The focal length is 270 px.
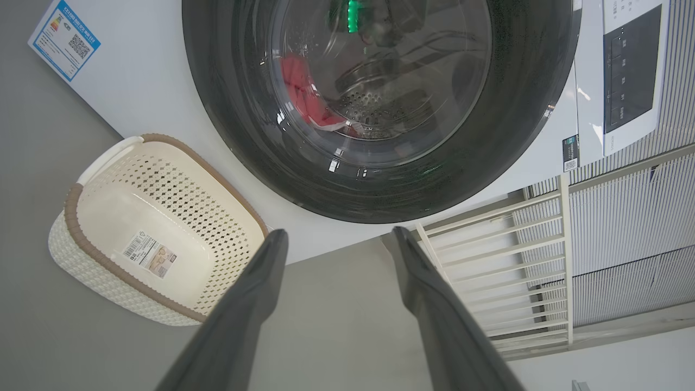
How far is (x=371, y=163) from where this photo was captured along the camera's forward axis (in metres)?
0.465

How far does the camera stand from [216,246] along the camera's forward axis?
1.864 ft

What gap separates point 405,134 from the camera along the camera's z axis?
1.512ft

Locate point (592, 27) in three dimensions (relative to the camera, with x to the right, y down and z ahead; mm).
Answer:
(315, -236, 318)

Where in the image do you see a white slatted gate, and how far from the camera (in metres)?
(488, 260), 1.823 metres

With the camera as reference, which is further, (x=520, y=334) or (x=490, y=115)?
(x=520, y=334)

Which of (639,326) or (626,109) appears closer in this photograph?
(626,109)

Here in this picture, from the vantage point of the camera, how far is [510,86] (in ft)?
1.112

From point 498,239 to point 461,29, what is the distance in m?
1.673

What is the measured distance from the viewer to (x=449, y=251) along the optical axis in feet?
6.037

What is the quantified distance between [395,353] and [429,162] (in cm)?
115.4

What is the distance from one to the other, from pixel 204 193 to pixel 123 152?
165mm

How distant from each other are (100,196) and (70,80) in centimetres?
20.0

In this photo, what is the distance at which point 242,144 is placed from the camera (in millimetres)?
419

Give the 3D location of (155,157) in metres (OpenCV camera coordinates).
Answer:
(-0.330, -0.088, 0.439)

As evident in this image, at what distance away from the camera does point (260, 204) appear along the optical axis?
0.542m

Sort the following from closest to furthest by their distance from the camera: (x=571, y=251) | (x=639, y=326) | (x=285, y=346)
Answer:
(x=285, y=346), (x=571, y=251), (x=639, y=326)

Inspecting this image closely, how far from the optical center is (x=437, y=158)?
1.364 feet

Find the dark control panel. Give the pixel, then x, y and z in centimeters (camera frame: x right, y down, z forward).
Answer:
(630,70), at (40.1, -19.7, 34.7)
